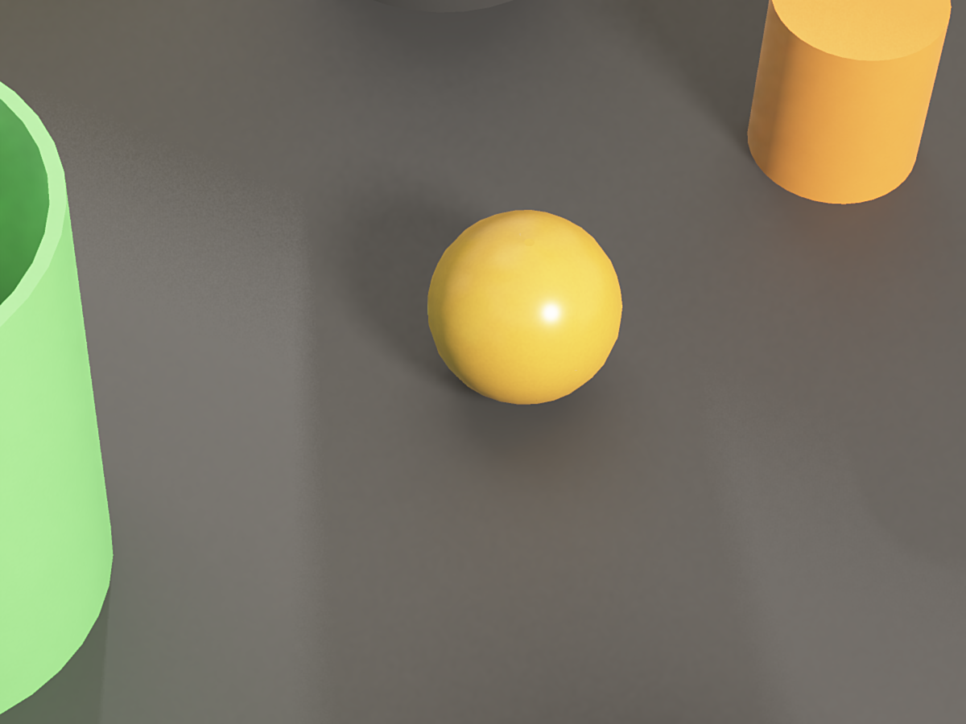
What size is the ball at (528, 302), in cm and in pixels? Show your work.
True size ≈ 4.2 cm
Opposite edges: (456, 375), (593, 238)
Apparent size = √((593 − 456)² + (375 − 238)²) = 194 px
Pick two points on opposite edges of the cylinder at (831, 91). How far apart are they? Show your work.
True size ≈ 4.1 cm
Opposite edges: (756, 79), (927, 108)
Apparent size = √((927 − 756)² + (108 − 79)²) = 173 px
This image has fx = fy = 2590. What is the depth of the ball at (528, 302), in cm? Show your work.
Distance from the camera = focal length × true size ÷ apparent size = 2590 × 4.2 ÷ 194 = 56.1 cm
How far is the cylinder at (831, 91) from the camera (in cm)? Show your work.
Distance from the camera = focal length × true size ÷ apparent size = 2590 × 4.1 ÷ 173 = 61.4 cm
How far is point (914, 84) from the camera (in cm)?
59.8
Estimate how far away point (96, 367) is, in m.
0.584
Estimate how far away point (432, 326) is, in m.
0.566
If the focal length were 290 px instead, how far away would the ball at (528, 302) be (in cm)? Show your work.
Distance from the camera = focal length × true size ÷ apparent size = 290 × 4.2 ÷ 194 = 6.3 cm
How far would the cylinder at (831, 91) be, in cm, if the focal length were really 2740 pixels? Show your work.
Distance from the camera = focal length × true size ÷ apparent size = 2740 × 4.1 ÷ 173 = 64.9 cm
